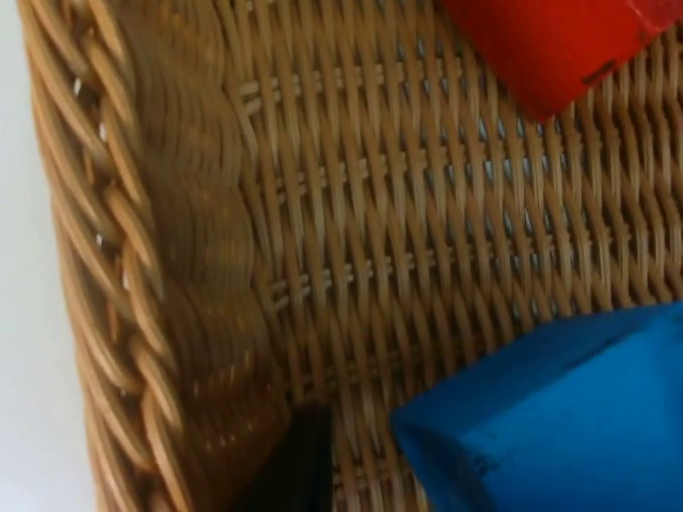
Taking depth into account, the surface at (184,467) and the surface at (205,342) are 25 millimeters apart.
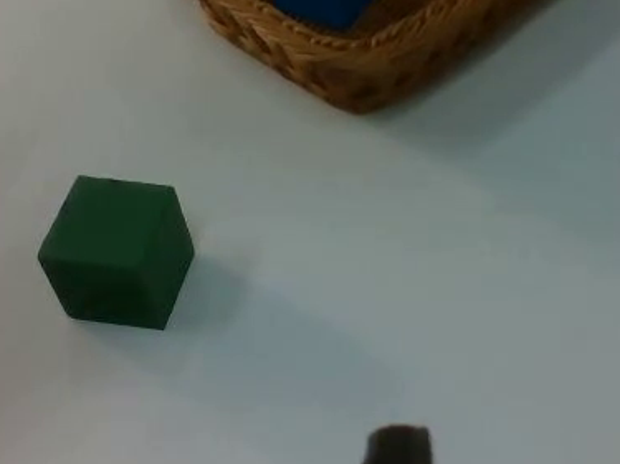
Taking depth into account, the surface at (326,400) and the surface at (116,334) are 108 millimeters apart.
